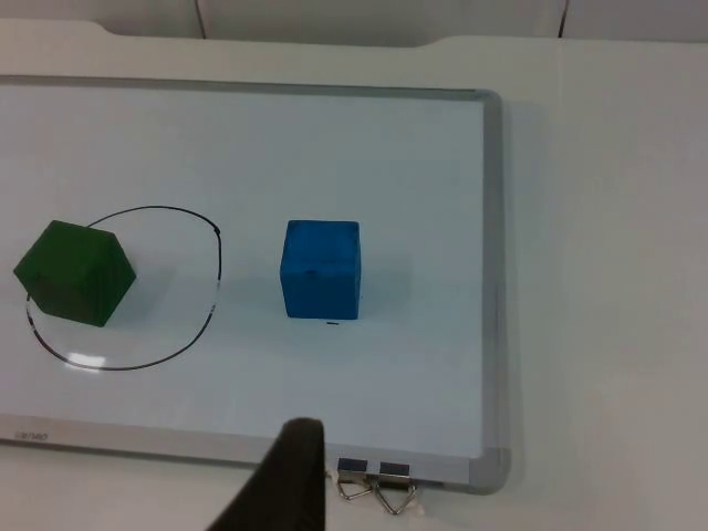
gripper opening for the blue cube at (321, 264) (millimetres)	51
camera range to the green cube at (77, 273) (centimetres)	43.8
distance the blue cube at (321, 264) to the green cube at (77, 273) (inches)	6.2
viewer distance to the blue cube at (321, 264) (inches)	16.8
